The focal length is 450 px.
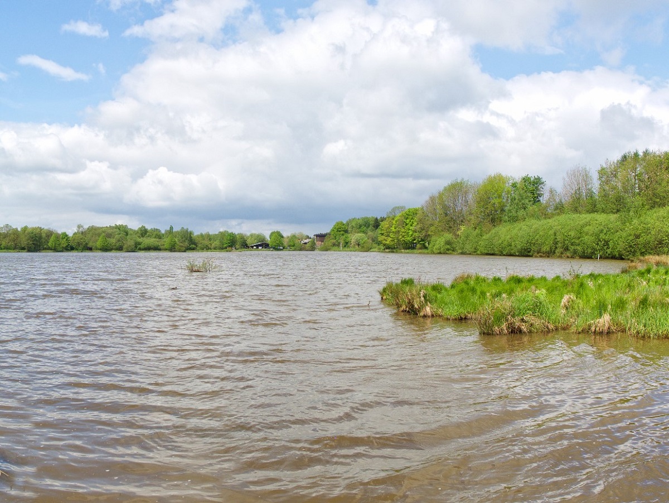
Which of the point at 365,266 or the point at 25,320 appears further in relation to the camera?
the point at 365,266

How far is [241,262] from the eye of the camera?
70.8 meters

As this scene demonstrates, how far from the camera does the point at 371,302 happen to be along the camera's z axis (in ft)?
71.7

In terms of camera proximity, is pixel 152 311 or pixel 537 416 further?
pixel 152 311

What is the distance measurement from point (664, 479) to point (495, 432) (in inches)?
78.1

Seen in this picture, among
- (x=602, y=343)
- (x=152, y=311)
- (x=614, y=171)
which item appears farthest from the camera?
(x=614, y=171)

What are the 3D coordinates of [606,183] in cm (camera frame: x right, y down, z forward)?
(4399, -1099, 7300)

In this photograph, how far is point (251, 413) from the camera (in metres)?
7.25

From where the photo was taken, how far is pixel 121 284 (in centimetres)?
3078

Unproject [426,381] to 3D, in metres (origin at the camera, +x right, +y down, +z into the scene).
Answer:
(1.82, 2.57, 8.95)

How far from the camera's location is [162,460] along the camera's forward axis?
5605 millimetres

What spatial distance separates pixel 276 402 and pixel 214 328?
25.4 feet

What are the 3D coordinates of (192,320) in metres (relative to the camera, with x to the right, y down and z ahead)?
(-5.17, 2.52, 16.48)

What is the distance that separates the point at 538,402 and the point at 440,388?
1699 millimetres

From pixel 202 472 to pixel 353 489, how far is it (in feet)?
5.91

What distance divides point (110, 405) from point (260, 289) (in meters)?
20.7

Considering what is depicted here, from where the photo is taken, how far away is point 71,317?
17.0m

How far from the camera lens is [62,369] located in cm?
988

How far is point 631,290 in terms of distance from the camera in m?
15.5

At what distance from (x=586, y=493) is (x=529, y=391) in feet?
11.9

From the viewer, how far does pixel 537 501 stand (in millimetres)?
4500

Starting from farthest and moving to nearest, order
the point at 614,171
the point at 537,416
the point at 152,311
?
the point at 614,171
the point at 152,311
the point at 537,416

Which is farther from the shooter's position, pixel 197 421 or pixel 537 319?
pixel 537 319
